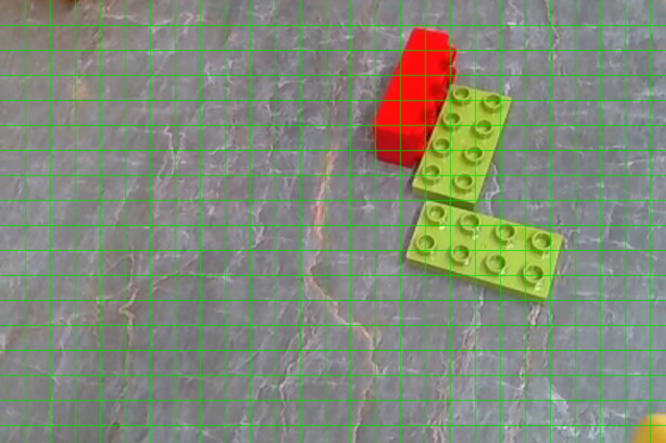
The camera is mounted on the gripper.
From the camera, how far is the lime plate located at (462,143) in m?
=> 0.333 m
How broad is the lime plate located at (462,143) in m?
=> 0.030 m
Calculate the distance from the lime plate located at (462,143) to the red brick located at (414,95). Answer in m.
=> 0.034 m
